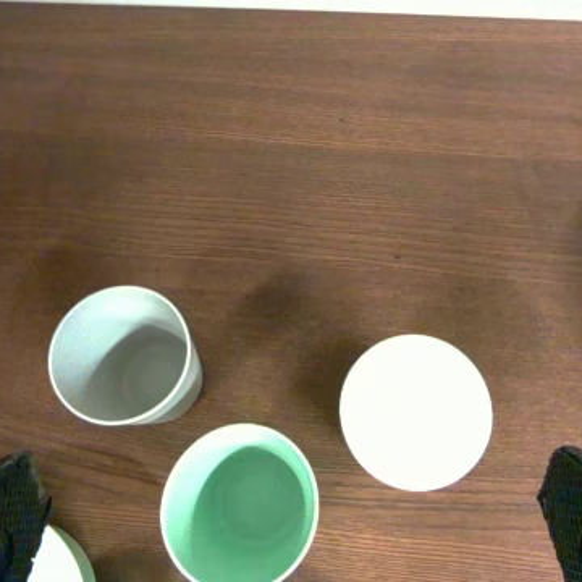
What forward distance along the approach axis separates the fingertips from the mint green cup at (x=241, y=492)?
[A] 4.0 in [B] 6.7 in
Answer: [B] 6.7 in
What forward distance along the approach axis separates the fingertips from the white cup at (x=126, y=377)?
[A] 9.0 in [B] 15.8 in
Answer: [A] 9.0 in
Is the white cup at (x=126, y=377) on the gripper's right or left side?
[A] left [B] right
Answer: [A] left
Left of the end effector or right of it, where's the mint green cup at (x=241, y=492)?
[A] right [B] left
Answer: [B] left
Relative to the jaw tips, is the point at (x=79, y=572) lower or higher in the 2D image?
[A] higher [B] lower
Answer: [B] lower
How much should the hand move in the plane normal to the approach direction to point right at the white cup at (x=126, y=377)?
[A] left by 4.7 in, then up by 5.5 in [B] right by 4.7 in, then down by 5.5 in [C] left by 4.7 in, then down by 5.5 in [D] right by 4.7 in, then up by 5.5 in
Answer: [C] left by 4.7 in, then down by 5.5 in
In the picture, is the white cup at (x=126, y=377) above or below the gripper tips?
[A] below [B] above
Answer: [B] above
